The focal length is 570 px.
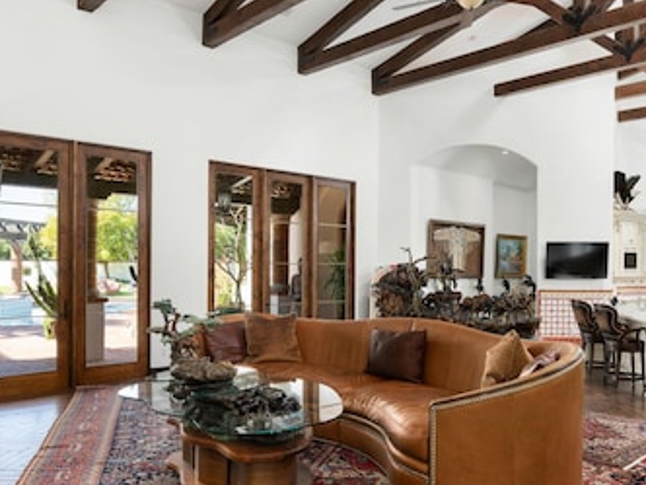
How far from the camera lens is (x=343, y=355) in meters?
5.01

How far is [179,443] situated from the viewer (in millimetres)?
4240

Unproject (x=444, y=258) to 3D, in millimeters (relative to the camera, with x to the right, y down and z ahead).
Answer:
(2057, 265, 9290)

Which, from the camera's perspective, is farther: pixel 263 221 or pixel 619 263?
pixel 619 263

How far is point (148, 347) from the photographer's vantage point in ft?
21.9

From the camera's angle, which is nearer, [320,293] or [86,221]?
[86,221]

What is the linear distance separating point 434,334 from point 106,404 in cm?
310

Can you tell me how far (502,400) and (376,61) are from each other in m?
6.99

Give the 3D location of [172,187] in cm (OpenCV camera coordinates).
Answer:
(-172, -63, 686)

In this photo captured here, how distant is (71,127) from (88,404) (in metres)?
2.80

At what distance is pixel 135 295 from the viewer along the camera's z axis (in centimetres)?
662

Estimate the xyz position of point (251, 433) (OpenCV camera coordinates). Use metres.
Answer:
(-0.35, 0.97, 2.90)

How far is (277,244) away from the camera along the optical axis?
791cm

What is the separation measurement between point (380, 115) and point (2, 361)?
19.6 feet

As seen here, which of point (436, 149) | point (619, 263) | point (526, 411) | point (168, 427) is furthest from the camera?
point (619, 263)

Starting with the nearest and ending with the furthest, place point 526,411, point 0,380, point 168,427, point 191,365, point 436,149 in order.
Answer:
point 526,411, point 191,365, point 168,427, point 0,380, point 436,149

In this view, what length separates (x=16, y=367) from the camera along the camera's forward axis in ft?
19.1

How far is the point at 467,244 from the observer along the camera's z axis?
10230 mm

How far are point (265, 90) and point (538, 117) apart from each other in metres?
4.88

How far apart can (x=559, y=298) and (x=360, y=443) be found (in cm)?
675

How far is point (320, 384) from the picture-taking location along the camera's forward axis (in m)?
3.95

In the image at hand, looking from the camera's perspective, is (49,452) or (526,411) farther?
(49,452)

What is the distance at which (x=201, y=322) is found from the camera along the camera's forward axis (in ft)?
13.5
